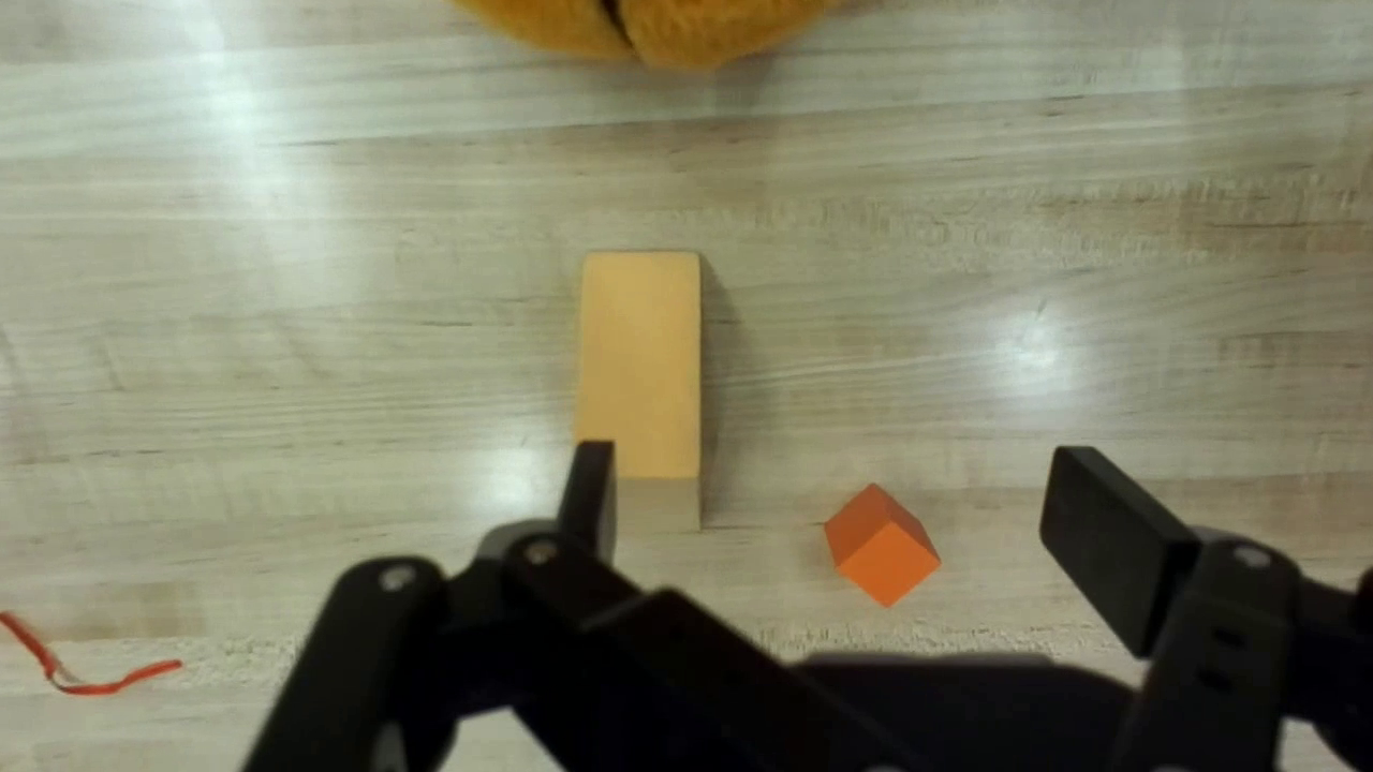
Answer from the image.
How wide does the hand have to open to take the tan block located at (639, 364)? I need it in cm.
4
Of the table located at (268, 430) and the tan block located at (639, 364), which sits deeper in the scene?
table
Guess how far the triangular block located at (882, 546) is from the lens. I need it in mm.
269
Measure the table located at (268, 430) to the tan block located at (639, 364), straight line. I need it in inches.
6
